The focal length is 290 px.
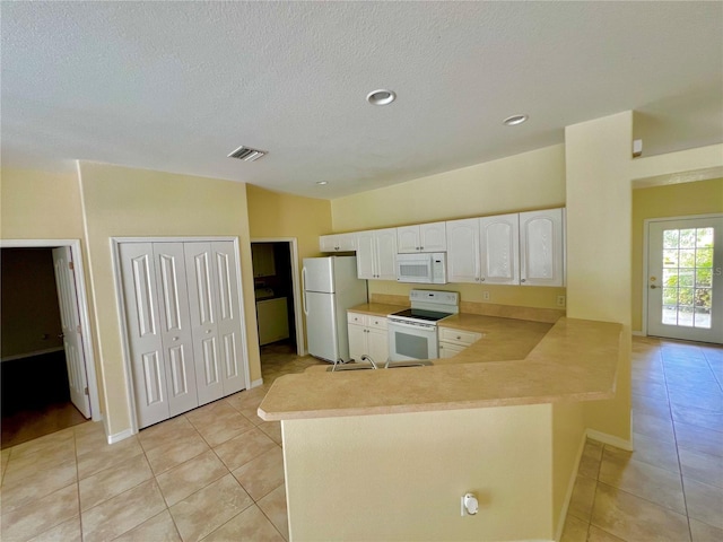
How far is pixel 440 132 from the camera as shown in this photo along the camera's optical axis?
7.83 feet

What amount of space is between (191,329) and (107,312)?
76 centimetres

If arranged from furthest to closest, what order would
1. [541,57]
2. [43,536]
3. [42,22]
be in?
[43,536] → [541,57] → [42,22]

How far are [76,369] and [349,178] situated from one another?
3929 millimetres

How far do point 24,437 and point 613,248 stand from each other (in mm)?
5660

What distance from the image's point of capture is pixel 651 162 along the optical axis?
6.83ft

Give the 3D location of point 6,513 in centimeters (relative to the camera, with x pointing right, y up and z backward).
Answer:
(-251, -171, -207)

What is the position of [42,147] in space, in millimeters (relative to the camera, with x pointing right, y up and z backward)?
(-2447, 948, -2246)

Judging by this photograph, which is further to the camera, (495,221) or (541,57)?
(495,221)

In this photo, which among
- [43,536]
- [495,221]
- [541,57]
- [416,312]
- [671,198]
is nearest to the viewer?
[541,57]

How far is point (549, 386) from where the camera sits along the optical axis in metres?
1.31

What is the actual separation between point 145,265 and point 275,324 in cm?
299

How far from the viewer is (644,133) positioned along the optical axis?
8.57 ft

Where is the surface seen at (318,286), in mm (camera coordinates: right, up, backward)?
(-667, -234, -4496)

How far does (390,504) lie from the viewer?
143 cm

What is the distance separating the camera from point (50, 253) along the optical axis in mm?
5176

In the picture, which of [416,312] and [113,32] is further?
[416,312]

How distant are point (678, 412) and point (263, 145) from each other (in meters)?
4.56

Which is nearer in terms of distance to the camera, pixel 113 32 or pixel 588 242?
pixel 113 32

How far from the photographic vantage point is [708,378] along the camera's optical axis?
3.44m

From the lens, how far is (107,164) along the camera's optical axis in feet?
9.03

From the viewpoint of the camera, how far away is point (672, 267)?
4750mm

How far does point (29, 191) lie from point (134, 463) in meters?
2.65
